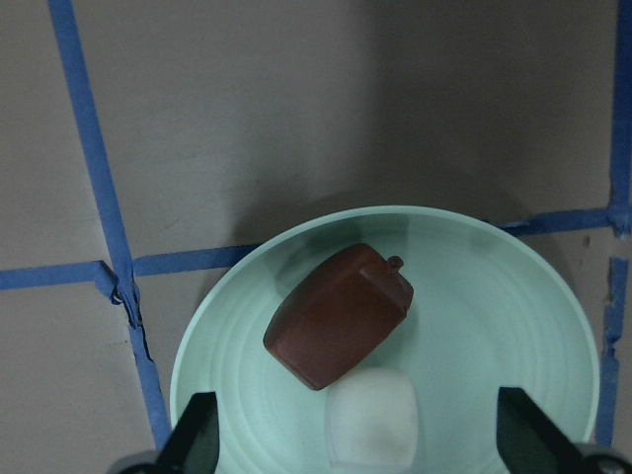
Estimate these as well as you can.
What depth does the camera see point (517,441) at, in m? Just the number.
0.129

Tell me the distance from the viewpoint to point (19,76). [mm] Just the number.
197

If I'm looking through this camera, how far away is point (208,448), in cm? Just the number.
13.4

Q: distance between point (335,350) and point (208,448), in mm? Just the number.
66

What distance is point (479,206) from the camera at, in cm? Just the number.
21.5

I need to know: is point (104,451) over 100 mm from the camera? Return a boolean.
True

